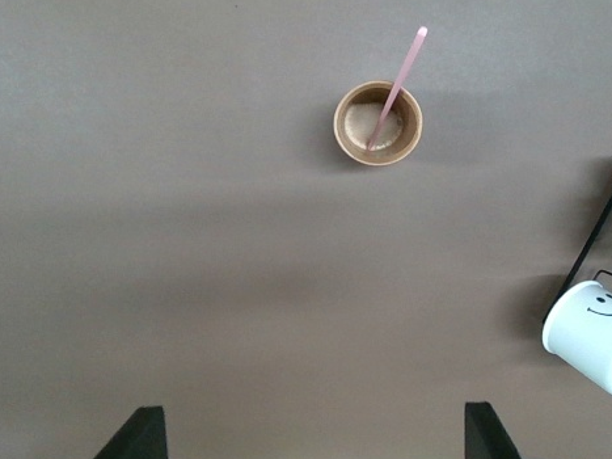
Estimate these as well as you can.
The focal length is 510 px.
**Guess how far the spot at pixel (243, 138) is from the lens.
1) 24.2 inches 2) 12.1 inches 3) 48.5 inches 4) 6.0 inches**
1

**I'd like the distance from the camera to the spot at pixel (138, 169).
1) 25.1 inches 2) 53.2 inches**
1

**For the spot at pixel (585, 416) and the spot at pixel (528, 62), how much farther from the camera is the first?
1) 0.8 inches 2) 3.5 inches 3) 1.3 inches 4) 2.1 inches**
2

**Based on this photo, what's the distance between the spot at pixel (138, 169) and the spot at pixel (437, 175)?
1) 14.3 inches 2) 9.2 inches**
1

